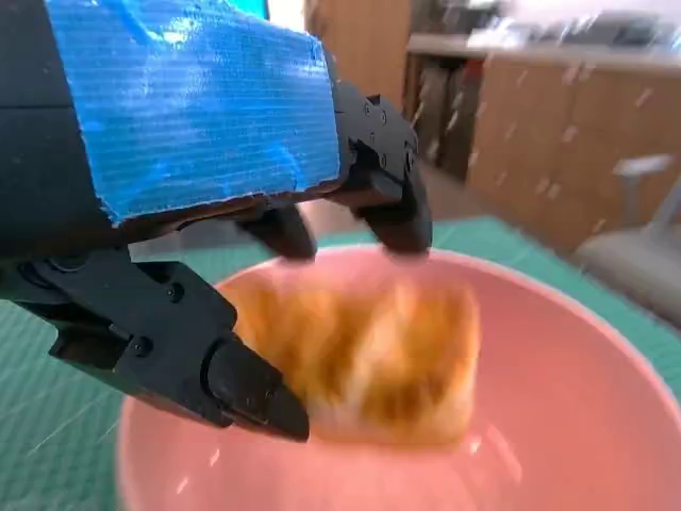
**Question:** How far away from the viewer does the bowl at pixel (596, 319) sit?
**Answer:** The camera is 19.9 centimeters from the bowl at pixel (596, 319).

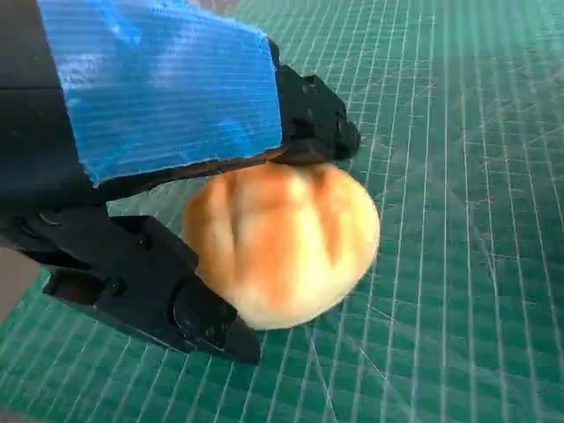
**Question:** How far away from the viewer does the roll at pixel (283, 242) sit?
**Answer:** The camera is 12.1 centimeters from the roll at pixel (283, 242).

